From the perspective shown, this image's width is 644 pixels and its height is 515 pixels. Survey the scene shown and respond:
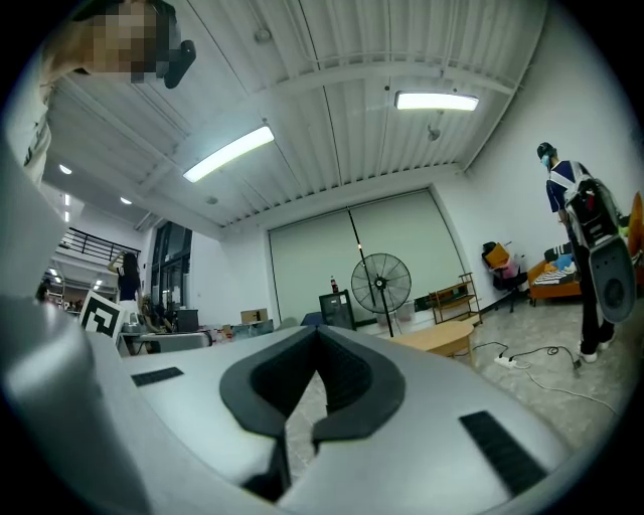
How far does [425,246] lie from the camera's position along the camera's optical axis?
2.369m

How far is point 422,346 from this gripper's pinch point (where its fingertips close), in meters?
1.362

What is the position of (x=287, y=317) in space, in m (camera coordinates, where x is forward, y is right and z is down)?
(2.700, -0.602, 1.178)

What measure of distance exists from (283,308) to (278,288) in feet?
1.315

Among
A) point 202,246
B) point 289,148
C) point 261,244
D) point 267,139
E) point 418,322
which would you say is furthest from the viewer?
point 202,246

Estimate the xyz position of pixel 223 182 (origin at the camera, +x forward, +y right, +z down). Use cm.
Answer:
(200.3, -148.0, -111.9)

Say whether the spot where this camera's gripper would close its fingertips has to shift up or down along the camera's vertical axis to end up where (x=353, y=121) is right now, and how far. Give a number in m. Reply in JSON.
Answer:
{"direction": "up", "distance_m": 1.704}

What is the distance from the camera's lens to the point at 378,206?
275.1cm

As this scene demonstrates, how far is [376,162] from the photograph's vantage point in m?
2.247

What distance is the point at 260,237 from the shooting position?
2.984 meters

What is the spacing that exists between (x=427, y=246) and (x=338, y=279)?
1689 mm

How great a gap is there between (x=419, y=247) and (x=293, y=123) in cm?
267.1

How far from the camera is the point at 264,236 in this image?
3.011 metres

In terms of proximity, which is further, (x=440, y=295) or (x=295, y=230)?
(x=295, y=230)

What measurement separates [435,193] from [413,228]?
90.3 centimetres

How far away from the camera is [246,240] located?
305.3 cm

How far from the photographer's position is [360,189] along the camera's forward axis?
2.633 metres

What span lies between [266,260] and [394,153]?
9.810 feet

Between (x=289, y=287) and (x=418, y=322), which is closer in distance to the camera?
(x=418, y=322)

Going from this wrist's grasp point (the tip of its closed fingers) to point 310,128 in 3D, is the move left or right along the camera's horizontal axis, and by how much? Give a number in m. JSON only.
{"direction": "left", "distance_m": 0.101}

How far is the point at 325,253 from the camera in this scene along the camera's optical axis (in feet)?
9.157

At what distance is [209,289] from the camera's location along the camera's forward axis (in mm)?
3048

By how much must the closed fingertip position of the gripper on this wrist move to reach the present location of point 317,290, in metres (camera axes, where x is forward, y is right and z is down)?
(2.567, -0.028, 0.584)

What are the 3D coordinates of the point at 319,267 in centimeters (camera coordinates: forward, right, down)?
(275.9, 0.1, 22.7)

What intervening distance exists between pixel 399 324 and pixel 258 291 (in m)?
2.481

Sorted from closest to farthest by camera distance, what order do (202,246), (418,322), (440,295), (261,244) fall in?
(418,322)
(440,295)
(261,244)
(202,246)

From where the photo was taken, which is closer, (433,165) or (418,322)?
(418,322)
